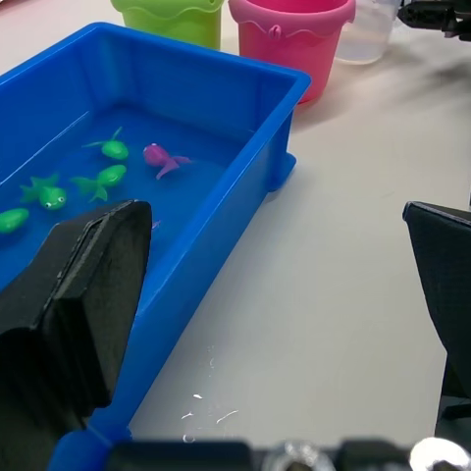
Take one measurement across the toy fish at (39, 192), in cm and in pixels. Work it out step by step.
Real size ≈ 2.9 cm
Opposite edges: (24, 192), (65, 192)
Size in pixels = 65 - 24 = 41 px
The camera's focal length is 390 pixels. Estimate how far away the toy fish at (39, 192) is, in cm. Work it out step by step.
Depth = focal length · real size / size in pixels = 390 · 2.9 / 41 = 27.6 cm
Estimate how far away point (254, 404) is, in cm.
21.6
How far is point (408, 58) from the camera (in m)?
0.45
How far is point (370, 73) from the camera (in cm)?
43.2
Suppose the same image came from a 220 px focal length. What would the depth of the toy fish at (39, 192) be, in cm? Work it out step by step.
Depth = focal length · real size / size in pixels = 220 · 2.9 / 41 = 15.6 cm
